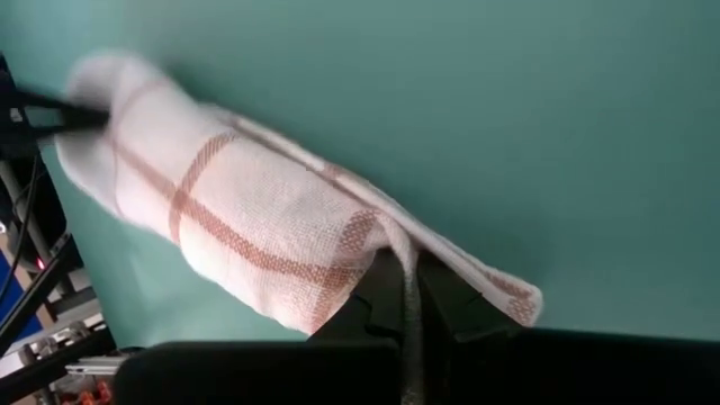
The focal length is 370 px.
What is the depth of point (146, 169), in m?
0.17
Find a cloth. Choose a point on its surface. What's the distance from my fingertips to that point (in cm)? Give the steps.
Where the fingertips would meet: pixel (398, 266), depth: about 10.9 cm
Cloth: pixel (278, 223), depth: about 12.4 cm
Ahead = object depth - fingertip depth = 12.4 - 10.9 = 1.5 cm
Right of the fingertips: about -3.9 cm
Down from the fingertips: about -1.2 cm
Total distance = sqrt(ahead^2 + right^2 + down^2) = sqrt(1.5^2 + (-3.9)^2 + (-1.2)^2) = 4.3 cm
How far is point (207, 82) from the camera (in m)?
0.18
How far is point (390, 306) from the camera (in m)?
0.07
